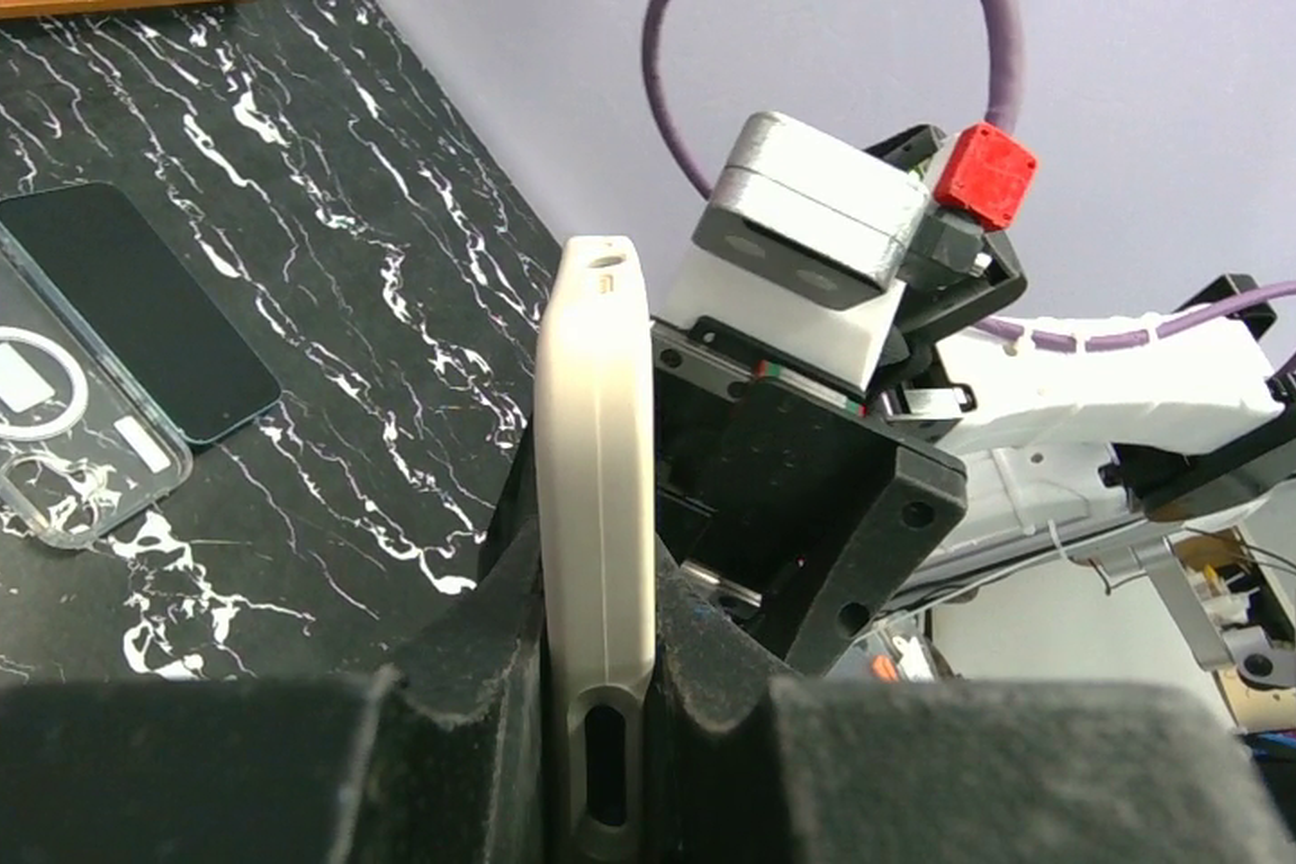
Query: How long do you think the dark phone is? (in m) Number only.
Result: 0.146
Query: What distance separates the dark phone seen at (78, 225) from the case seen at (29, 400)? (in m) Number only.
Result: 0.102
